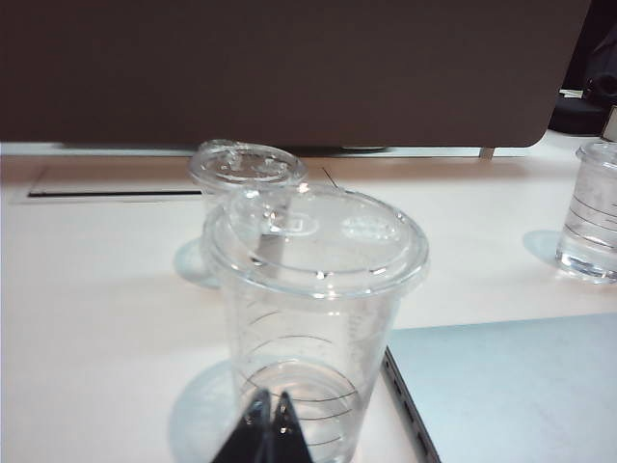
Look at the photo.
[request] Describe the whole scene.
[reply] Three clear plastic cups stand on a white surface, two close together near the middle and one at the right edge. A flat, pale blue-grey item with a dark edge lies at the lower right. A wide dark panel fills the top of the view, and dark pointed gripper tips show at the bottom.
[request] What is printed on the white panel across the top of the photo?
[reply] The panel across the top is dark brown, not white, and no printing is visible on it.
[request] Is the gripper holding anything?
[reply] Nothing appears to be held.
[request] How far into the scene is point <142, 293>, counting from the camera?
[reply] 14.6 inches
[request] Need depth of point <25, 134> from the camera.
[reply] 22.4 inches
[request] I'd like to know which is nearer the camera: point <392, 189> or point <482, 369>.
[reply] point <482, 369>
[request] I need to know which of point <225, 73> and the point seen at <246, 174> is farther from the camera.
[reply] point <225, 73>
